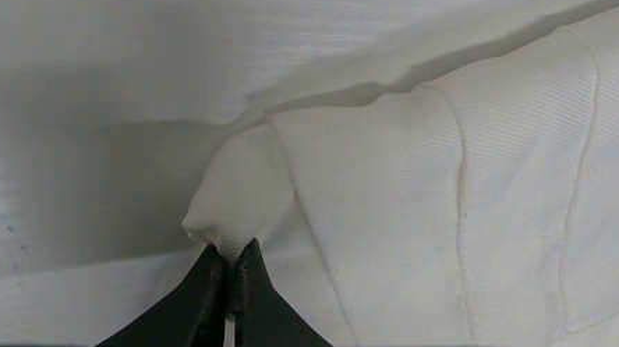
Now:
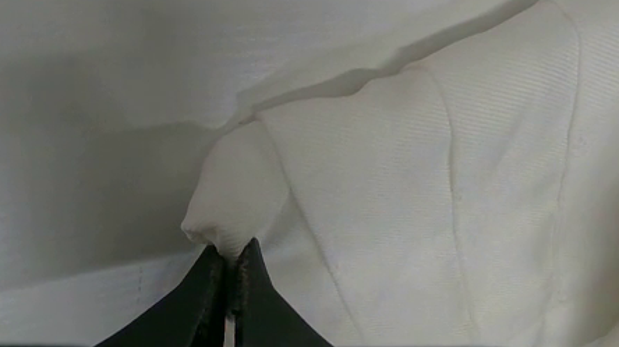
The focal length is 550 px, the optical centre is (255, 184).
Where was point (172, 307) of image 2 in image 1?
on the gripper
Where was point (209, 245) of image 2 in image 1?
on the gripper
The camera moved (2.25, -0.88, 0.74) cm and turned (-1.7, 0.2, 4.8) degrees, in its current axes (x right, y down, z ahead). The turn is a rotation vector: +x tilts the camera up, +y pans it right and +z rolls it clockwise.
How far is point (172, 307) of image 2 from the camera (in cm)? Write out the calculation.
In image 1: it moves with the camera, so can't triangulate
Depth by eye ≈ 9.6 cm
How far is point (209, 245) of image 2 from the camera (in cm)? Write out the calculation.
In image 1: it moves with the camera, so can't triangulate
Depth by eye ≈ 13.6 cm
